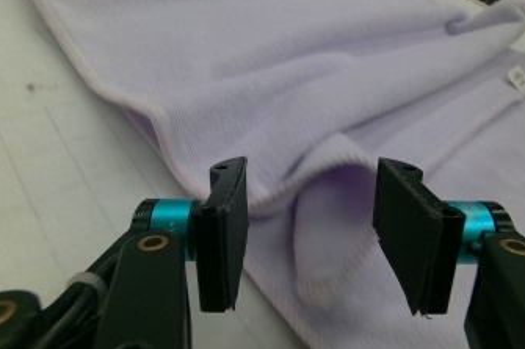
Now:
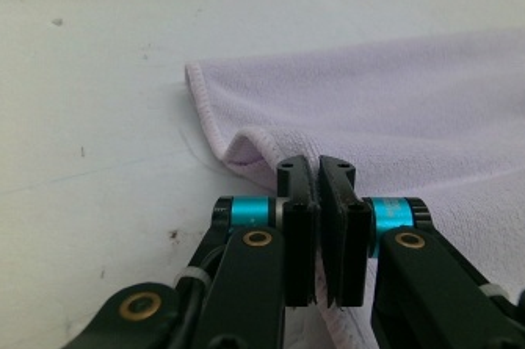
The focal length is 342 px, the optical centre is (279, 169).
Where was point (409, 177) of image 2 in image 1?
[234, 50]
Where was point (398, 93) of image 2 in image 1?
[232, 6]
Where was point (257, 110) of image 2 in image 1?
[107, 14]
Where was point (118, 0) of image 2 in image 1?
out of view
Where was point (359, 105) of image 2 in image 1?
[198, 13]
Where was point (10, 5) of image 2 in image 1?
out of view
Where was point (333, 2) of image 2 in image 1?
out of view
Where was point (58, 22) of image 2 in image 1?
out of view
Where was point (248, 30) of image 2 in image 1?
out of view
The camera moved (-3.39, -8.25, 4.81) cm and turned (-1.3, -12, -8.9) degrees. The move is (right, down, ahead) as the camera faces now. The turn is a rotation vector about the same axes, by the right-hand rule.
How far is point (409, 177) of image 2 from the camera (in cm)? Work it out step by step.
Match in image 1: (234, 50)
Lens distortion: small
Without the rotation = (234, 50) rotated by (1.3, 12, 8.9) degrees = (325, 41)
Shift in y = 41 - 177 = -136 px
Pixels from centre = 41 - 169 = -128 px
Depth = (focal length * move down - pixels from centre * move ahead) / shift = (342 * (-8.25) - (-128) * 4.81) / (-136) = (-2821.5 - (-615.68)) / (-136) = -2205.82 / (-136) = 16.2 cm
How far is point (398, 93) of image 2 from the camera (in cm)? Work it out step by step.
Match in image 1: (232, 6)
Lens distortion: small
Without the rotation = (232, 6) rotated by (1.3, 12, 8.9) degrees = (330, -4)
Shift in y = -4 - 93 = -97 px
Pixels from centre = -4 - 169 = -173 px
Depth = (focal length * move down - pixels from centre * move ahead) / shift = (342 * (-8.25) - (-173) * 4.81) / (-97) = (-2821.5 - (-832.13)) / (-97) = -1989.37 / (-97) = 20.5 cm
